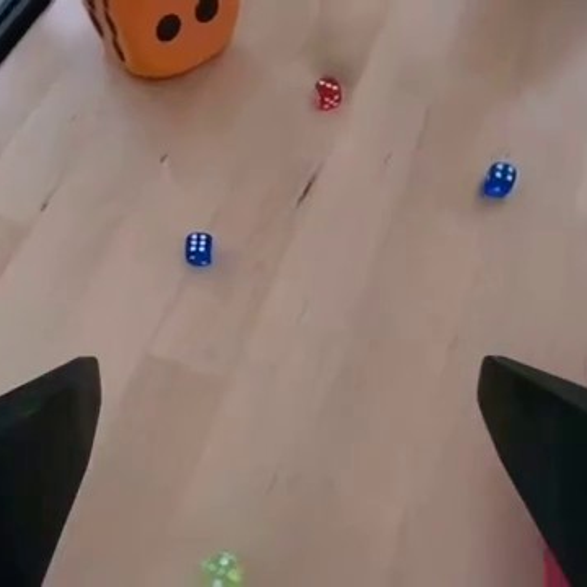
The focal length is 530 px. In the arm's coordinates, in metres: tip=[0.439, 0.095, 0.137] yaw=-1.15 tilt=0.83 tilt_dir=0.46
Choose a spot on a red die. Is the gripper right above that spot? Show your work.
Red die: pixel (326, 87)
Where the gripper would land: (283, 478)
Offset right in the image ≈ 0.033 m
Offset up in the image ≈ 0.227 m
Image right, in the arm's axes = (cos(yaw), sin(yaw)) = (cos(-1.15), sin(-1.15)) = (0.408, -0.913)
Image up, in the arm's axes = (-sin(yaw), cos(yaw)) = (0.913, 0.408)
Move = offset right × image right + offset up × image up = 0.033 × (0.408, -0.913) + 0.227 × (0.913, 0.408) = (0.221, 0.062) m
New position = tip + move = (0.439, 0.095) + (0.221, 0.062) = (0.660, 0.157) m
Length of the move = √(0.221² + 0.062²) = 0.230 m
Lined up (within 0.02 m)? 0.230 ≥ 0.02, so no
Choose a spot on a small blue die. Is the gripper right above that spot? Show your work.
Small blue die: pixel (201, 242)
Where the gripper would land: (283, 478)
Offset right in the image ≈ -0.040 m
Offset up in the image ≈ 0.116 m
Image right, in the arm's axes = (cos(yaw), sin(yaw)) = (cos(-1.15), sin(-1.15)) = (0.408, -0.913)
Image up, in the arm's axes = (-sin(yaw), cos(yaw)) = (0.913, 0.408)
Move = offset right × image right + offset up × image up = -0.040 × (0.408, -0.913) + 0.116 × (0.913, 0.408) = (0.090, 0.084) m
New position = tip + move = (0.439, 0.095) + (0.090, 0.084) = (0.529, 0.179) m
Length of the move = √(0.090² + 0.084²) = 0.123 m
Lined up (within 0.02 m)? 0.123 ≥ 0.02, so no
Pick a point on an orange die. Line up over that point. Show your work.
Orange die: pixel (163, 35)
Where the gripper would land: (283, 478)
Offset right in the image ≈ -0.066 m
Offset up in the image ≈ 0.246 m
Image right, in the arm's axes = (cos(yaw), sin(yaw)) = (cos(-1.15), sin(-1.15)) = (0.408, -0.913)
Image up, in the arm's axes = (-sin(yaw), cos(yaw)) = (0.913, 0.408)
Move = offset right × image right + offset up × image up = -0.066 × (0.408, -0.913) + 0.246 × (0.913, 0.408) = (0.198, 0.161) m
New position = tip + move = (0.439, 0.095) + (0.198, 0.161) = (0.637, 0.256) m
Length of the move = √(0.198² + 0.161²) = 0.255 m
Lined up already (within 0.02 m)? 0.255 ≥ 0.02, so no
